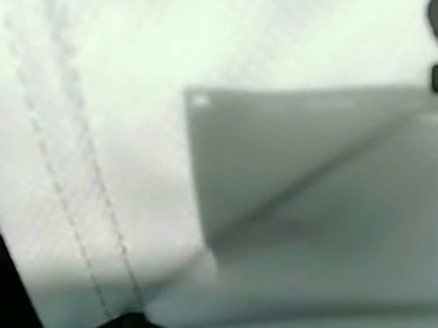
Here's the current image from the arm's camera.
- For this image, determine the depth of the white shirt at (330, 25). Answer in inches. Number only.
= 4.6
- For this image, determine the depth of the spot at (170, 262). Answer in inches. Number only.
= 5.1
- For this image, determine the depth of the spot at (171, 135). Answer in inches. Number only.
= 4.8
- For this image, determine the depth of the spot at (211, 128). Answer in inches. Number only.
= 4.8
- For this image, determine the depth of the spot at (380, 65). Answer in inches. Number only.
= 4.7
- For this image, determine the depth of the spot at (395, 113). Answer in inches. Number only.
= 4.8
